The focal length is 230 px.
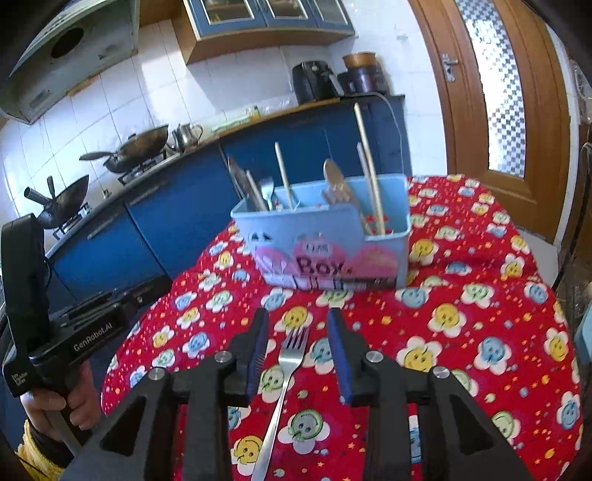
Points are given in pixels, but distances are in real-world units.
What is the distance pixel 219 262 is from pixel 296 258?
0.20 metres

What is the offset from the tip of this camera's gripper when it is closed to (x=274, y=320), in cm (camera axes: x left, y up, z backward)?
(2.6, -3.5, -11.9)

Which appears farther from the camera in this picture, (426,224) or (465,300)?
(426,224)

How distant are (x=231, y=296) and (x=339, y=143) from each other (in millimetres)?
941

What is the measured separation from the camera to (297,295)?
0.887 ft

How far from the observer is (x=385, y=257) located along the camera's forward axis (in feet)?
0.70

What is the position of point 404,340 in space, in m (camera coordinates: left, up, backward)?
(-0.097, -0.075, -0.179)

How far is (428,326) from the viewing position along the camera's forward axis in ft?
0.59

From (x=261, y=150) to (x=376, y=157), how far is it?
717 millimetres

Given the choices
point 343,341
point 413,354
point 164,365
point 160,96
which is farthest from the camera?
point 160,96

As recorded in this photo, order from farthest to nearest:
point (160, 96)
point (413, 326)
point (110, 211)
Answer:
point (160, 96) → point (110, 211) → point (413, 326)

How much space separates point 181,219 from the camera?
70.1 centimetres

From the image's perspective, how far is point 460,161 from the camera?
106.6 centimetres

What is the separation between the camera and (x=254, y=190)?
27.2 cm

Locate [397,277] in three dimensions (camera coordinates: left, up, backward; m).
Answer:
(-0.108, -0.022, -0.227)

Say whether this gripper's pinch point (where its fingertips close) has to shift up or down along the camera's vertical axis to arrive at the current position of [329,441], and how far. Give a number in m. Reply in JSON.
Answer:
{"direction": "down", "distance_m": 0.103}

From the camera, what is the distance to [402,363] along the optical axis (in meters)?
0.16

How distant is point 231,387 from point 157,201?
74.5 centimetres

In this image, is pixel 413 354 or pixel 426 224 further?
pixel 426 224

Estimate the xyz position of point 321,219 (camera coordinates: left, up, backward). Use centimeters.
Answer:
(-2.3, 3.4, -20.4)

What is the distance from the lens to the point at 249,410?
167 mm

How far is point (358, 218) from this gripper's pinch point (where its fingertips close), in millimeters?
109

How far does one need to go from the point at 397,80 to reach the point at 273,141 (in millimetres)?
1066

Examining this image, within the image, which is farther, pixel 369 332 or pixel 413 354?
pixel 369 332

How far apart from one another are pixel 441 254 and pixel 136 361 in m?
0.44

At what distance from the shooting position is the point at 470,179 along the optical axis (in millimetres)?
377

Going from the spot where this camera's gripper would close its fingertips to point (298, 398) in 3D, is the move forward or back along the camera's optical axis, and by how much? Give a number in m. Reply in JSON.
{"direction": "forward", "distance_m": 0.038}
